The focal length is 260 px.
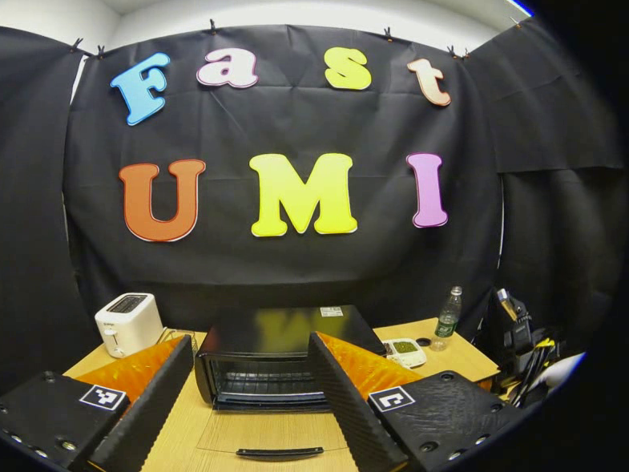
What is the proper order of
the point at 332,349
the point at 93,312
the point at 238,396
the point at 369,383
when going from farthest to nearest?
the point at 93,312 > the point at 238,396 > the point at 332,349 > the point at 369,383

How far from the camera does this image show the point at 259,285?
0.74m

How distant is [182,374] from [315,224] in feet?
2.28

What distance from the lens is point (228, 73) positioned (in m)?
0.67

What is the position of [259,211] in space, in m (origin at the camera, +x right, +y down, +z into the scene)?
(-0.164, -0.082, 0.747)

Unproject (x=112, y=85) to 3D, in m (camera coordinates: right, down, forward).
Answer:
(-0.711, -0.659, 0.566)

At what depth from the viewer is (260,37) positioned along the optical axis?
666mm

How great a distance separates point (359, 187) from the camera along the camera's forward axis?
80.2 cm

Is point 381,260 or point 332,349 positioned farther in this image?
point 381,260

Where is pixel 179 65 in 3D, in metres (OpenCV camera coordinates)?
(-0.438, -0.705, 0.623)

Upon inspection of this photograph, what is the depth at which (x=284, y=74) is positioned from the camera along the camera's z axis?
71.2cm

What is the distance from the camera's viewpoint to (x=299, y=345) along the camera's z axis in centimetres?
39.1

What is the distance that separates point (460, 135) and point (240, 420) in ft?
3.87

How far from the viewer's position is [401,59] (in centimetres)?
76.8

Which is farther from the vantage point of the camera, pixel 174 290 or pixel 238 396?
pixel 174 290

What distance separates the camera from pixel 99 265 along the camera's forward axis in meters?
0.65

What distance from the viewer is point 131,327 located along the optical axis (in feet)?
1.48

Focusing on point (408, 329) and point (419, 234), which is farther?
point (419, 234)

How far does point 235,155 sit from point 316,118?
30.1 centimetres

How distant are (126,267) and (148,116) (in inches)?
23.39

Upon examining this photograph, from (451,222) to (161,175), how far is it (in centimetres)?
101.0

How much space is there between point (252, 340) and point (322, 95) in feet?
2.73

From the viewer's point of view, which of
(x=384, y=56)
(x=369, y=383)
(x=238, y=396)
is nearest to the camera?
(x=369, y=383)
